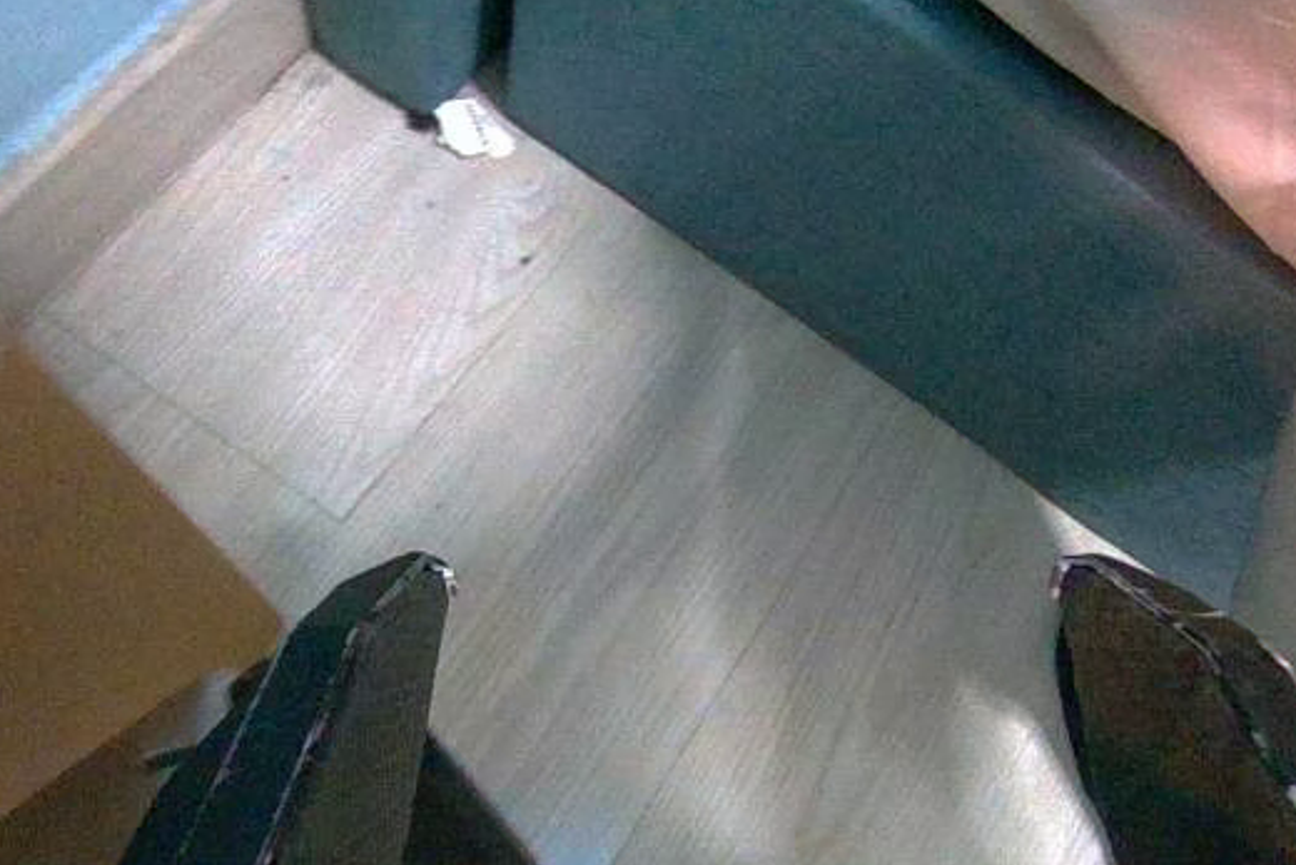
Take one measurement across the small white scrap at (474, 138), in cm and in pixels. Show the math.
Real size ≈ 4.3 cm
Edge pixels: (441, 104), (495, 159)
Size in pixels = √((495 - 441)² + (159 - 104)²) = 77 px
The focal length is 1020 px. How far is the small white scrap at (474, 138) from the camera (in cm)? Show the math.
Distance from the camera = focal length × real size / size in pixels = 1020 × 4.3 / 77 = 57.0 cm
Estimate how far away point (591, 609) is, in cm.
51.0
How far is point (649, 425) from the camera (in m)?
0.553
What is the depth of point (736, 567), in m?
0.533
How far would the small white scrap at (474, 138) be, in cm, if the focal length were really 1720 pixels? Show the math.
Distance from the camera = focal length × real size / size in pixels = 1720 × 4.3 / 77 = 96.1 cm
